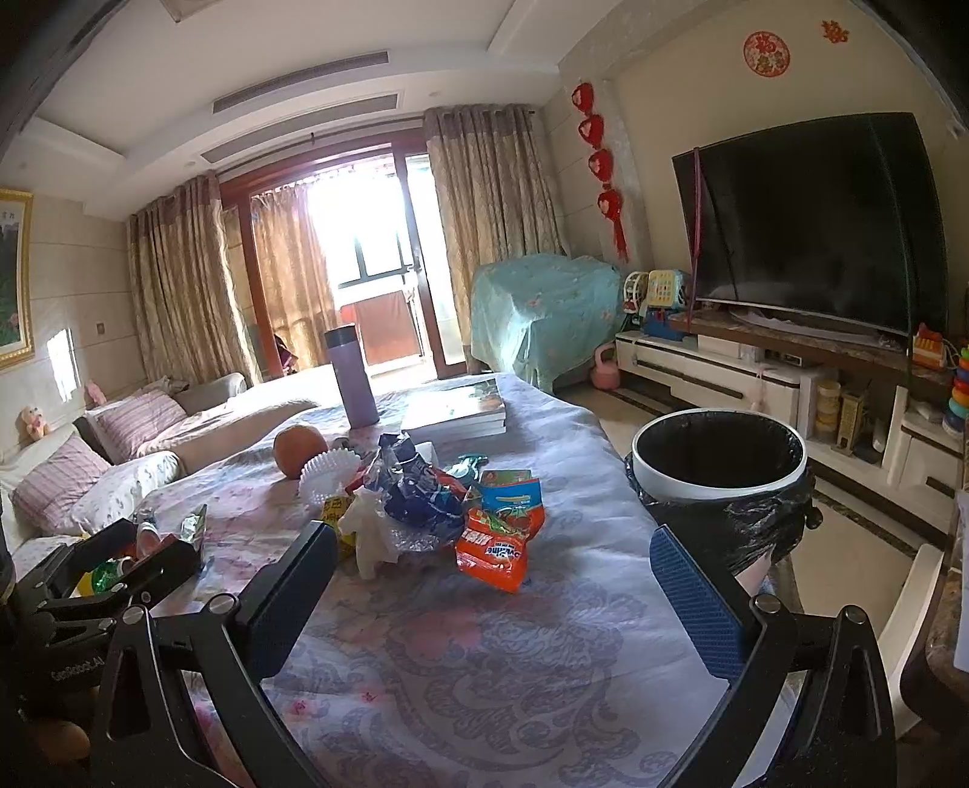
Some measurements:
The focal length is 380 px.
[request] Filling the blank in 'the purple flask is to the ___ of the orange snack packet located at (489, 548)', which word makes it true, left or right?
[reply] Left
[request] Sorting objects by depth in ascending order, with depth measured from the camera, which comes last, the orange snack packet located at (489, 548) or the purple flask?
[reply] The purple flask
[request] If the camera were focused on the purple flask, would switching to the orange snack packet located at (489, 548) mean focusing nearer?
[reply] Yes
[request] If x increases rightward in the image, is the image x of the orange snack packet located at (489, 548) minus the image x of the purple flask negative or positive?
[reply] Positive
